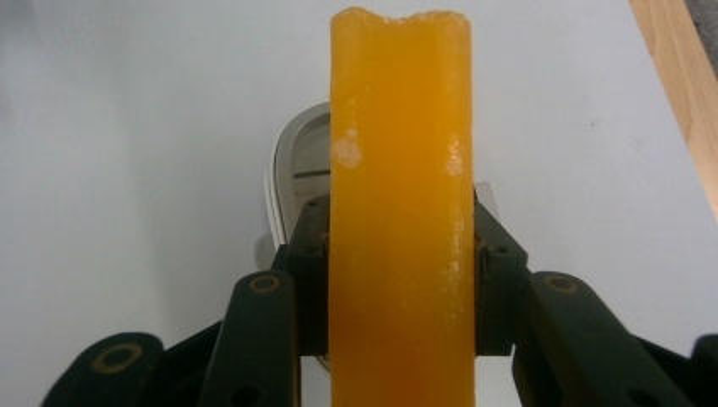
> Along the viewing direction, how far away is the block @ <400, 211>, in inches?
It's about 2.9 inches away.
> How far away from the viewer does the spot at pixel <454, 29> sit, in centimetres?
About 7.5 centimetres from the camera.
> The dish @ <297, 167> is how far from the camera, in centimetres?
Depth: 16.0 centimetres.
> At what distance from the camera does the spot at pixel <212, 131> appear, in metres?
Depth: 0.205 metres.
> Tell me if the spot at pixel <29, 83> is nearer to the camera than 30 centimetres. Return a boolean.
True
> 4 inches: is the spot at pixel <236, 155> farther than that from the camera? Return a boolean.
True
